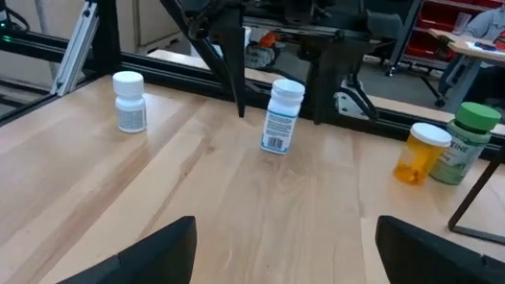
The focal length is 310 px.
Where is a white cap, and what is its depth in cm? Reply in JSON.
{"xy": [425, 132], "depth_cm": 36.1}
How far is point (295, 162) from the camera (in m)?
0.388
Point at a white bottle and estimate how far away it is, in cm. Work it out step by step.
Location: (283, 106)
Opposite edges: (274, 151), (290, 80)
Apparent size = sqrt((290 - 274)^2 + (151 - 80)^2) = 73 px
Real size: about 8.8 cm
Distance = focal length * real size / apparent size = 310 * 8.8 / 73 = 37.4 cm
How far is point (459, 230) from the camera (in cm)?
32.7
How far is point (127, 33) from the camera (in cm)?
253.9
